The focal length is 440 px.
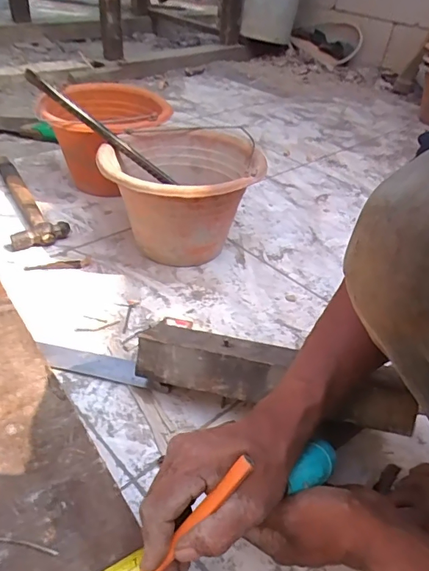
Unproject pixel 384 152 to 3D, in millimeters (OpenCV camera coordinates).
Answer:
(460, -361, 1208)

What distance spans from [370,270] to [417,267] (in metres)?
0.03

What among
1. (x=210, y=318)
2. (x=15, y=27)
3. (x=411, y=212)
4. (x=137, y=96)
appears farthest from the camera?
(x=15, y=27)

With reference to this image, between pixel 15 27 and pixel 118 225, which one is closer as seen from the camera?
pixel 118 225

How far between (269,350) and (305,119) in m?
1.02

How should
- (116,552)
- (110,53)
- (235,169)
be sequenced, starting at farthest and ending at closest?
1. (110,53)
2. (235,169)
3. (116,552)

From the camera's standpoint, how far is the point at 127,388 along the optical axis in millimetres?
519

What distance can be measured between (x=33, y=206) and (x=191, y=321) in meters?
0.39

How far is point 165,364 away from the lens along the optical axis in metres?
0.48

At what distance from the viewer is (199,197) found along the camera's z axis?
60.0 cm

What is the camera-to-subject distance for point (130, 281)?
26.80 inches

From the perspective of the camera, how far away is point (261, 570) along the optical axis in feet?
1.25

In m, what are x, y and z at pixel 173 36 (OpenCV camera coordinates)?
(-0.192, -1.140, 2.031)

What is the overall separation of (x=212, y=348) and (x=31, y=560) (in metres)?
0.25

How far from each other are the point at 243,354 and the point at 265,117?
103.1cm

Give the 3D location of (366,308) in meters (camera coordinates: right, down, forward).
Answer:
(0.088, 0.013, 0.256)

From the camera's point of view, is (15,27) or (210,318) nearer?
(210,318)

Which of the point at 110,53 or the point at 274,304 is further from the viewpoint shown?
the point at 110,53

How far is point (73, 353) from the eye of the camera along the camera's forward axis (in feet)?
1.80

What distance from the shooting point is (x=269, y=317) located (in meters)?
0.65

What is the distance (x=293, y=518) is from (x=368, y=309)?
0.569ft

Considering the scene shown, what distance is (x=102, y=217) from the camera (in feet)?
2.69

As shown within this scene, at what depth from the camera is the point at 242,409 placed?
0.51m
